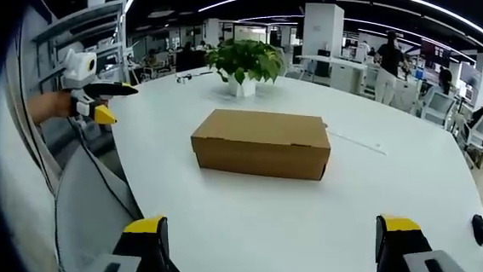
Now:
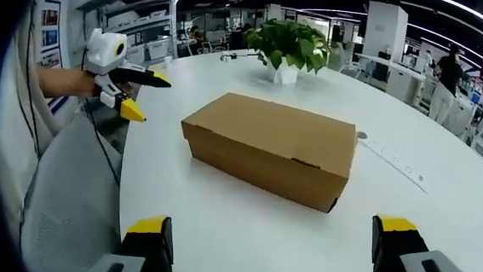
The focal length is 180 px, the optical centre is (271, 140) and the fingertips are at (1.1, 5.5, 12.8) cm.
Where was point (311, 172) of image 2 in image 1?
[304, 152]
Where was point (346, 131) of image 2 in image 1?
[316, 122]
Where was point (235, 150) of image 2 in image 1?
[242, 150]
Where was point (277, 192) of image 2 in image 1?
[276, 175]
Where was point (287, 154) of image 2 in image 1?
[286, 142]
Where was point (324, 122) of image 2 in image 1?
[298, 118]
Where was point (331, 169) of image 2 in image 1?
[319, 145]
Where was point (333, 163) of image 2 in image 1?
[317, 142]
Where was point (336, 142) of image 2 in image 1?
[313, 129]
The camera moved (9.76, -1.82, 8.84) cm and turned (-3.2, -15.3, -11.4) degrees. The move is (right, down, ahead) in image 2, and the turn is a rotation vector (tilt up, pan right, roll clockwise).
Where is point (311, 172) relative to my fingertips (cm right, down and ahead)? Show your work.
Same point in image 1: (304, 152)
Lens distortion: small
Corrected for the turn = (304, 152) rotated by (3.2, 15.3, 11.4) degrees = (355, 154)
Disparity in x = 355 - 311 = 44 px
Pixels from centre = 355 - 271 = 84 px
Depth = (focal length × move right - pixels from centre × move ahead) / disparity = (180 × 9.76 - 84 × 8.84) / 44 = (1756.8 - 742.56) / 44 = 1014.24 / 44 = 23.1 cm
Right of the camera ≈ 5.2 cm
Down from the camera ≈ 4.3 cm
From the fingertips = (right, down, depth) - fingertips = (5.2, 4.3, 23.1) - (1.1, 5.5, 12.8) = (4.1, -1.2, 10.3) cm
Between the fingers? no
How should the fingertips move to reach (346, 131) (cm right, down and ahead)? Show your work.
Same point in image 1: (316, 122)
Lens distortion: too large to triangulate
Estimated depth ≈ 29.7 cm
Right of the camera ≈ 13.1 cm
Down from the camera ≈ -1.5 cm
From the fingertips = (right, down, depth) - fingertips = (13.1, -1.5, 29.7) - (1.1, 5.5, 12.8) = (12.0, -7.0, 16.9) cm
Between the fingers? no
